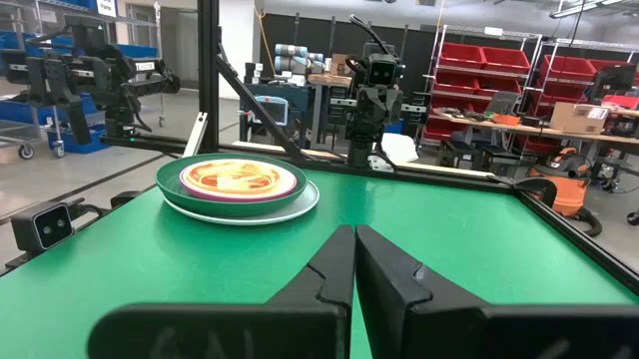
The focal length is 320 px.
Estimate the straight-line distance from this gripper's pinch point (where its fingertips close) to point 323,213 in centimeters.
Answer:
43.1

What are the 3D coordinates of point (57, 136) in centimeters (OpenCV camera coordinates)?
(-263.0, -45.3, 319.3)

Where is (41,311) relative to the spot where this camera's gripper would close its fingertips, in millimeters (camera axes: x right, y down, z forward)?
(-259, 97, 176)

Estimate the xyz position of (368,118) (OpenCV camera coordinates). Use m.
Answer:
(0.082, -0.109, 0.559)

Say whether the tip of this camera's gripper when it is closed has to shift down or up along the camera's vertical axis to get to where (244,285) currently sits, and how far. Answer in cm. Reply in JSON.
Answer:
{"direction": "down", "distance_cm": 9.4}

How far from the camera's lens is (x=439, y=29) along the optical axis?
4231mm

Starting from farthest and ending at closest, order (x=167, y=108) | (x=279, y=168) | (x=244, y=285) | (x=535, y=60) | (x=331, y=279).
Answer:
(x=167, y=108) > (x=535, y=60) > (x=279, y=168) > (x=244, y=285) > (x=331, y=279)

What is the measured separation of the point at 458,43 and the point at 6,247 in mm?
4861

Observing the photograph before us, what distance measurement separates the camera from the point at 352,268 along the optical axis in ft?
0.243

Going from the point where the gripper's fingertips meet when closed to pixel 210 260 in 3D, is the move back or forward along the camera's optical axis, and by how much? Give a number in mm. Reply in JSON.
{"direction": "forward", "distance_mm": 273}

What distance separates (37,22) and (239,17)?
222.2cm

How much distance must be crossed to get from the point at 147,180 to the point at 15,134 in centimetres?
152.5

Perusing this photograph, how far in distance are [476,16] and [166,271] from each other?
509.9 centimetres

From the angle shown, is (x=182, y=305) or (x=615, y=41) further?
(x=615, y=41)

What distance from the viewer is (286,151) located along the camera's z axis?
2.514 feet

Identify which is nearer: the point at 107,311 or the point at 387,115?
the point at 107,311

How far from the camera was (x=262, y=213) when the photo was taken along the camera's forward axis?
48.3 cm

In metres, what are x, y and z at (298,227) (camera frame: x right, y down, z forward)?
(-0.034, 0.069, 0.483)

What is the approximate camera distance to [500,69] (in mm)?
4022

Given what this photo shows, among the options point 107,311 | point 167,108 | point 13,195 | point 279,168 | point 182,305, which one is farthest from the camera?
point 167,108

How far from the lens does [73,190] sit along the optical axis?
8.272 feet

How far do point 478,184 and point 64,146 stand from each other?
3.933 m

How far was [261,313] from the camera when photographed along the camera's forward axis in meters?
0.035

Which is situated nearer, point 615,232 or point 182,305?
point 182,305

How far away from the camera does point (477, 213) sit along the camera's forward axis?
60.7 centimetres

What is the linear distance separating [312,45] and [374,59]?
158.60 inches

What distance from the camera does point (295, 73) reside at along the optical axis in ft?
9.460
